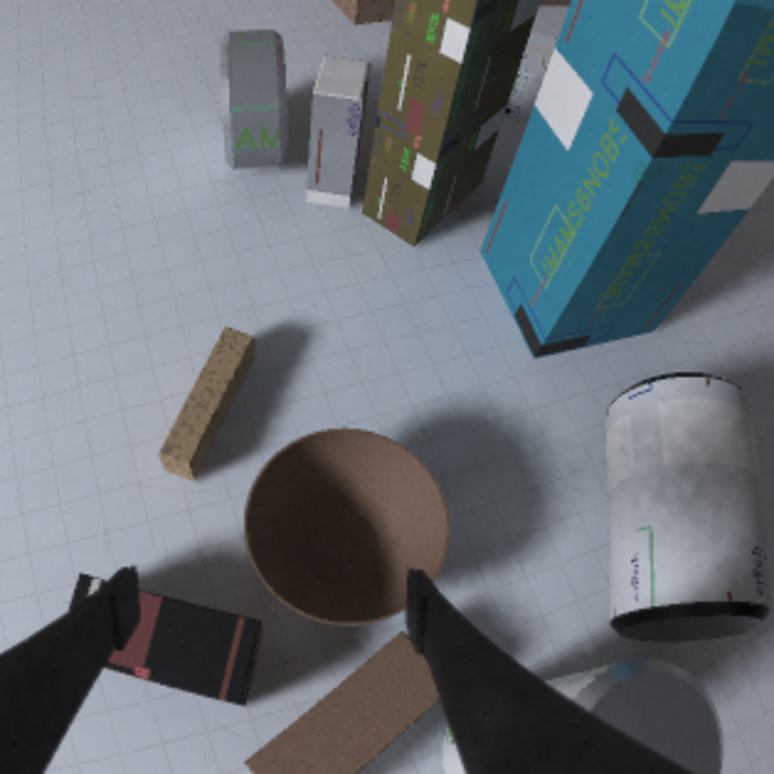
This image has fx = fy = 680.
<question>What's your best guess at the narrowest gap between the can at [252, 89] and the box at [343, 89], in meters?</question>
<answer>0.014</answer>
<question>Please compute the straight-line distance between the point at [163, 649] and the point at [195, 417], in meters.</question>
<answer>0.106</answer>
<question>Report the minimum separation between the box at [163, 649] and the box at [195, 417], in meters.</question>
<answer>0.060</answer>
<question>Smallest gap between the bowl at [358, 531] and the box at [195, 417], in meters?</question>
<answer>0.036</answer>
